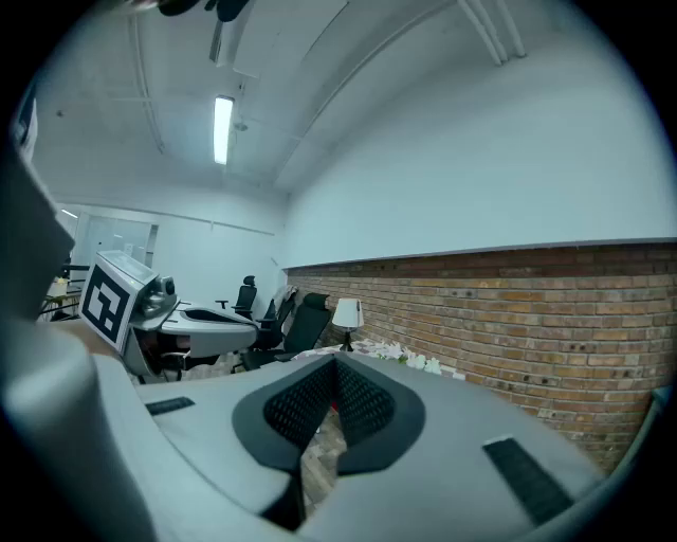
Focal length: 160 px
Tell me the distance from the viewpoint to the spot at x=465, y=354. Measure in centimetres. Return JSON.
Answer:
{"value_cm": 67.3}
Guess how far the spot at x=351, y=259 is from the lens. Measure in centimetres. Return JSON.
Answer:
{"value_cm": 133.7}
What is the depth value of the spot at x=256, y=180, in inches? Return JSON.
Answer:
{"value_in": 102.4}
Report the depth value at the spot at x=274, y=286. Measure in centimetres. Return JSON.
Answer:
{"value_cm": 285.6}
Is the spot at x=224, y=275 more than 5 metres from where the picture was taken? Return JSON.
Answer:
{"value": false}
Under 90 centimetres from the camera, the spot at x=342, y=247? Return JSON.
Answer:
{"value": false}
